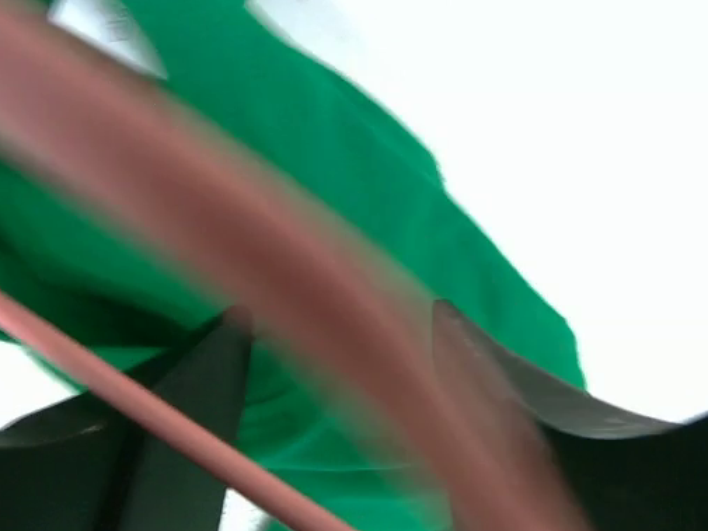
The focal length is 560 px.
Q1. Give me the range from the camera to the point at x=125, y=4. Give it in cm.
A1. 16.5 cm

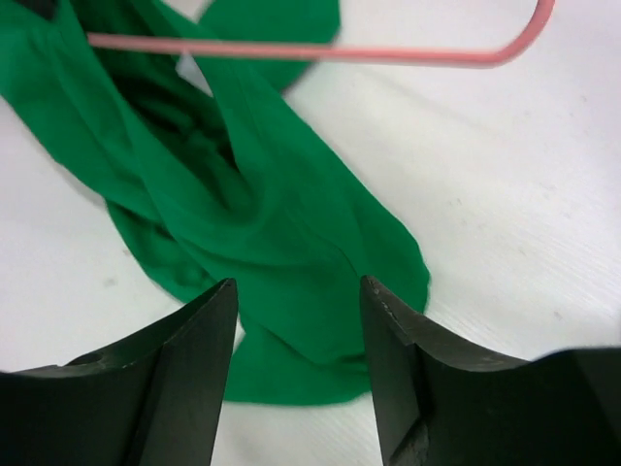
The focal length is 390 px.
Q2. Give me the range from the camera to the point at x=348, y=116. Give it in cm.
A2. 35.2 cm

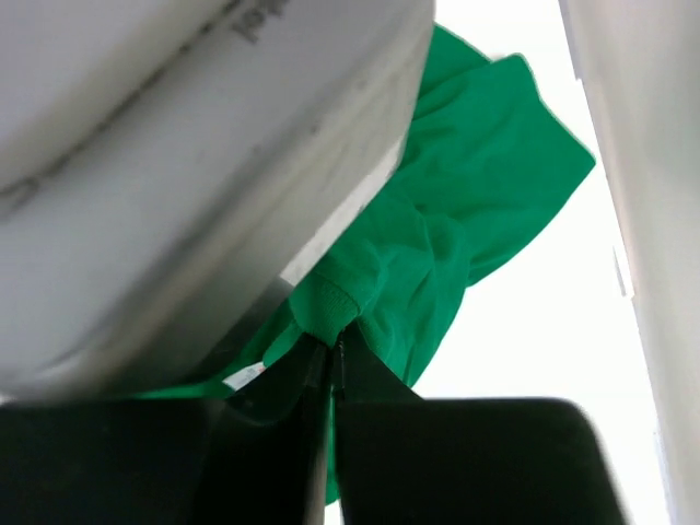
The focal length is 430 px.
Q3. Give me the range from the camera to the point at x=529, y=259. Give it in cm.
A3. 40.7 cm

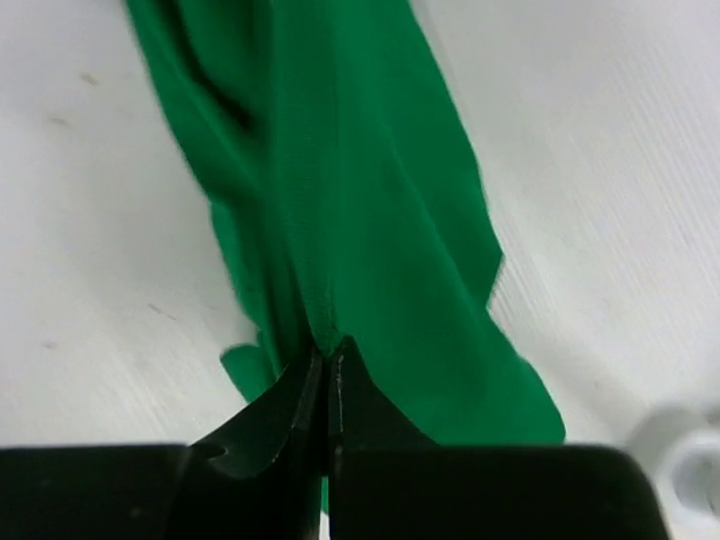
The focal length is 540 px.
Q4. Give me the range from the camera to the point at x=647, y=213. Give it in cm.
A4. 30.0 cm

